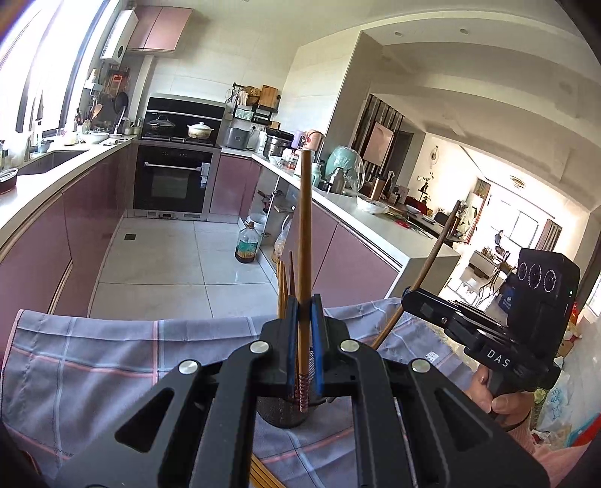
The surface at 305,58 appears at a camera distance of 1.966m.
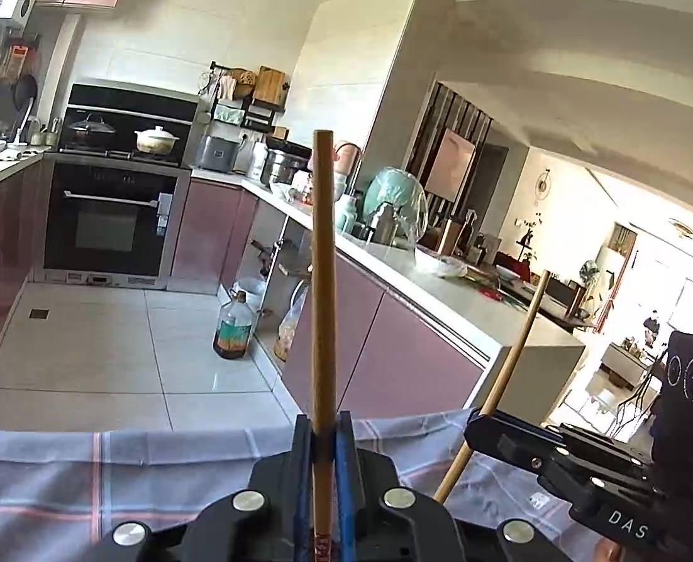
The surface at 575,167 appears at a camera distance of 4.554m.
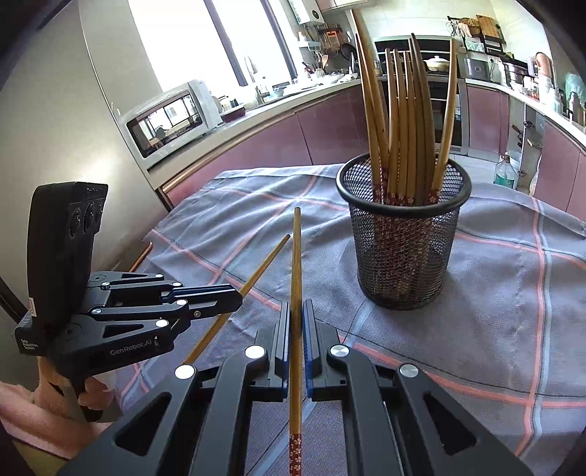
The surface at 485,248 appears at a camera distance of 0.160m.
